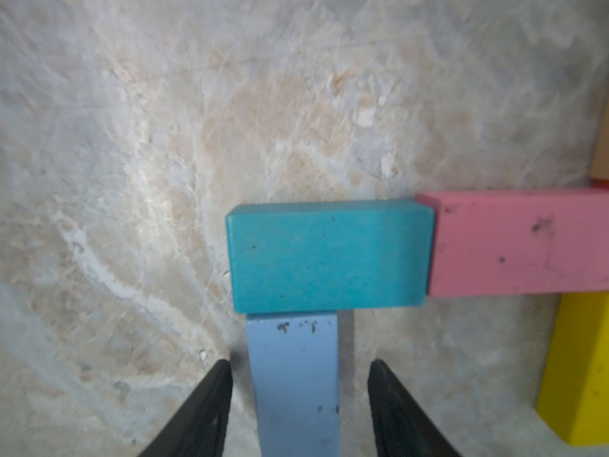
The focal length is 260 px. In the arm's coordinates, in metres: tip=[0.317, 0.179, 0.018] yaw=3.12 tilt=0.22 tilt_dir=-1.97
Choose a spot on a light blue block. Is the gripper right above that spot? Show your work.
Light blue block: at (292, 396)
Going straight down, the gripper lands at: (304, 374)
Offset right in the image ≈ -0.004 m
Offset up in the image ≈ 0.001 m
Image right, in the arm's axes = (cos(yaw), sin(yaw)) = (cos(3.12), sin(3.12)) = (-1.000, 0.022)
Image up, in the arm's axes = (-sin(yaw), cos(yaw)) = (-0.022, -1.000)
Move = offset right × image right + offset up × image up = -0.004 × (-1.000, 0.022) + 0.001 × (-0.022, -1.000) = (0.004, -0.001) m
Goal = tip + move = (0.317, 0.179) + (0.004, -0.001) = (0.321, 0.178) m
Distance to move = √(0.004² + (-0.001)²) = 0.004 m
Lined up (within 0.02 m)? 0.004 < 0.02, so yes
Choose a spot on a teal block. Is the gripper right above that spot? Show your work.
Teal block: at (329, 256)
Going straight down, the gripper lands at: (304, 374)
Offset right in the image ≈ 0.007 m
Offset up in the image ≈ 0.046 m
Image right, in the arm's axes = (cos(yaw), sin(yaw)) = (cos(3.12), sin(3.12)) = (-1.000, 0.022)
Image up, in the arm's axes = (-sin(yaw), cos(yaw)) = (-0.022, -1.000)
Move = offset right × image right + offset up × image up = 0.007 × (-1.000, 0.022) + 0.046 × (-0.022, -1.000) = (-0.008, -0.046) m
Goal = tip + move = (0.317, 0.179) + (-0.008, -0.046) = (0.309, 0.133) m
Distance to move = √((-0.008)² + (-0.046)²) = 0.047 m
Lined up (within 0.02 m)? 0.047 ≥ 0.02, so no
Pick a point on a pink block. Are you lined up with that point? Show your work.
Pink block: at (526, 240)
Going straight down, the gripper lands at: (304, 374)
Offset right in the image ≈ 0.066 m
Offset up in the image ≈ 0.050 m
Image right, in the arm's axes = (cos(yaw), sin(yaw)) = (cos(3.12), sin(3.12)) = (-1.000, 0.022)
Image up, in the arm's axes = (-sin(yaw), cos(yaw)) = (-0.022, -1.000)
Move = offset right × image right + offset up × image up = 0.066 × (-1.000, 0.022) + 0.050 × (-0.022, -1.000) = (-0.067, -0.049) m
Goal = tip + move = (0.317, 0.179) + (-0.067, -0.049) = (0.250, 0.130) m
Distance to move = √((-0.067)² + (-0.049)²) = 0.083 m
Lined up (within 0.02 m)? 0.083 ≥ 0.02, so no
